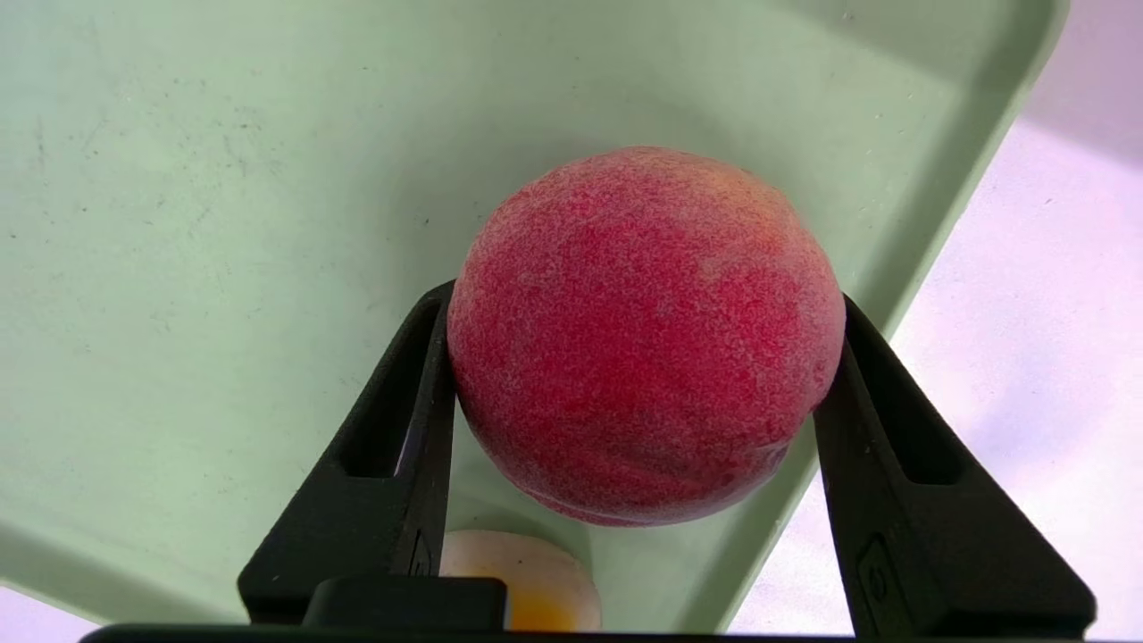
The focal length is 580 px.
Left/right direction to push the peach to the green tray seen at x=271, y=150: left.
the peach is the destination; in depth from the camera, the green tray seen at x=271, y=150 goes closer
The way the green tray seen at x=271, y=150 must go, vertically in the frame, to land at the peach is down.
